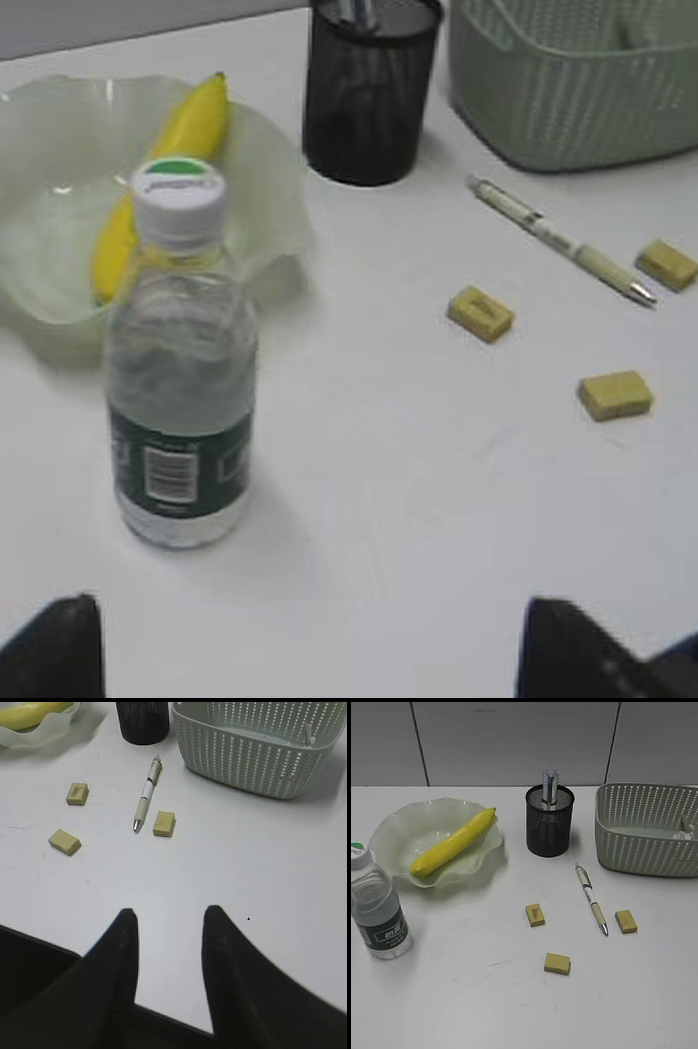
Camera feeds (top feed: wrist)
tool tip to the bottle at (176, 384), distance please My estimate: 23.4 cm.
